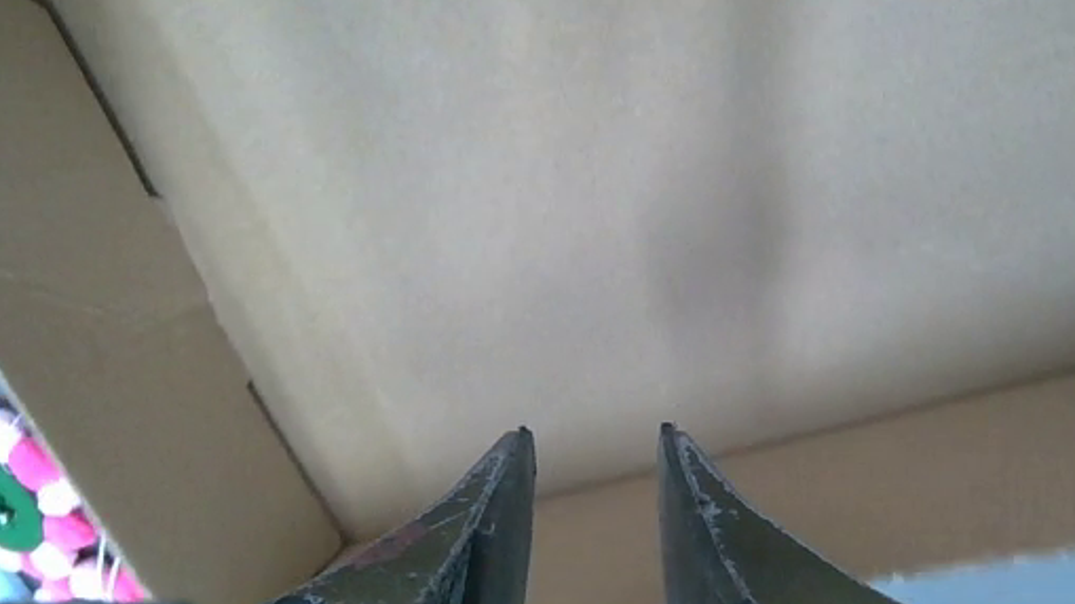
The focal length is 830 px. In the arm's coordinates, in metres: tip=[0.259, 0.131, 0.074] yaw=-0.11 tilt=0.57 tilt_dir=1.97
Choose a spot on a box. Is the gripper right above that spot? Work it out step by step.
Box: at (820, 146)
Where the gripper would land: (674, 328)
Error right in the image ≈ 0.030 m
Error up in the image ≈ 0.047 m
Image right, in the arm's axes = (cos(yaw), sin(yaw)) = (cos(-0.11), sin(-0.11)) = (0.994, -0.110)
Image up, in the arm's axes = (-sin(yaw), cos(yaw)) = (0.110, 0.994)
Move = error right * image right + error up * image up = 0.030 * (0.994, -0.110) + 0.047 * (0.110, 0.994) = (0.035, 0.043) m
New position = tip + move = (0.259, 0.131) + (0.035, 0.043) = (0.294, 0.174) m
Length of the move = sqrt(0.035^2 + 0.043^2) = 0.055 m
Lined up (within 0.02 m)? 0.055 >= 0.02, so no
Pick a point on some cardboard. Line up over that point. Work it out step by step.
Cardboard: at (74, 290)
Where the gripper would land: (674, 328)
Error right in the image ≈ -0.143 m
Error up in the image ≈ 0.007 m
Image right, in the arm's axes = (cos(yaw), sin(yaw)) = (cos(-0.11), sin(-0.11)) = (0.994, -0.110)
Image up, in the arm's axes = (-sin(yaw), cos(yaw)) = (0.110, 0.994)
Move = error right * image right + error up * image up = -0.143 * (0.994, -0.110) + 0.007 * (0.110, 0.994) = (-0.141, 0.023) m
New position = tip + move = (0.259, 0.131) + (-0.141, 0.023) = (0.118, 0.154) m
Length of the move = sqrt((-0.141)^2 + 0.023^2) = 0.143 m
Lined up before moving (within 0.02 m)? 0.143 >= 0.02, so no
